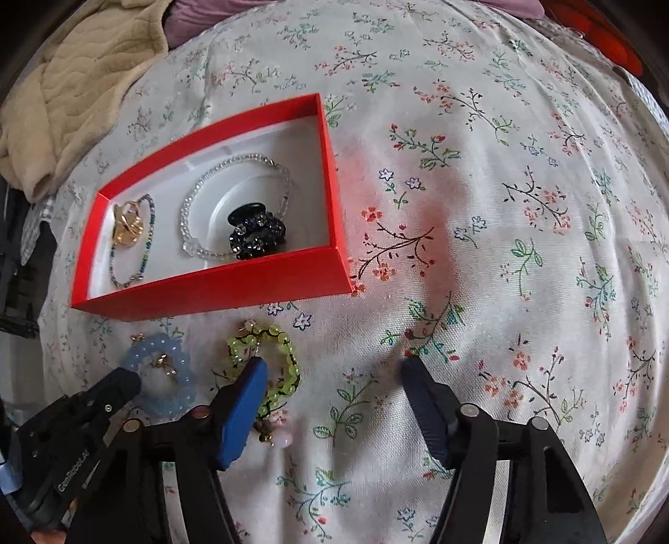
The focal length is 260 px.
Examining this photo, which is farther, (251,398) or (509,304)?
(509,304)

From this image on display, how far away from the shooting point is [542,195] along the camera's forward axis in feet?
0.39

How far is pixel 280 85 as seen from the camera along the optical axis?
17.6 centimetres

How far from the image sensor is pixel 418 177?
0.460 ft

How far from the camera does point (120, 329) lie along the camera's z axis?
152 millimetres

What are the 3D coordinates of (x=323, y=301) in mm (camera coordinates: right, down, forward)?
(-6, 4, 134)

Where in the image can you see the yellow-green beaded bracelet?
[276, 356]

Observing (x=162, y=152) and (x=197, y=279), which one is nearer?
(x=197, y=279)

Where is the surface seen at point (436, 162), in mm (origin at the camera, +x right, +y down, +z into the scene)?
(63, -83, 138)

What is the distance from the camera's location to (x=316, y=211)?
10.2 centimetres

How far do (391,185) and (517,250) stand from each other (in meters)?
0.08

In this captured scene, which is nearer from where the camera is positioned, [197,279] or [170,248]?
[197,279]

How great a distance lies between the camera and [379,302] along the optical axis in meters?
0.13

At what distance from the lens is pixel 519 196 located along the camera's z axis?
123mm

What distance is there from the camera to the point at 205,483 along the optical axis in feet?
0.15

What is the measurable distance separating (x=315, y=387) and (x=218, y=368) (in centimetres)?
6.0

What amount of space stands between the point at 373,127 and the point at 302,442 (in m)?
0.20

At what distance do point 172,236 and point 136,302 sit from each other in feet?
0.14
